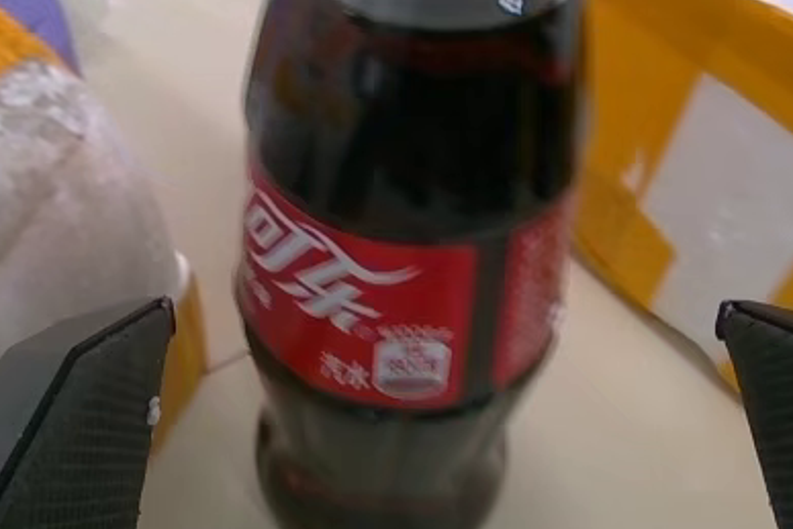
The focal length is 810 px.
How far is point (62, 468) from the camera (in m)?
0.071
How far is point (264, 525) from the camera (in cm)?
17.9
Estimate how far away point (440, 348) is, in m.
0.116
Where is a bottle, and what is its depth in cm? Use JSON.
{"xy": [417, 72], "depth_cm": 9.4}
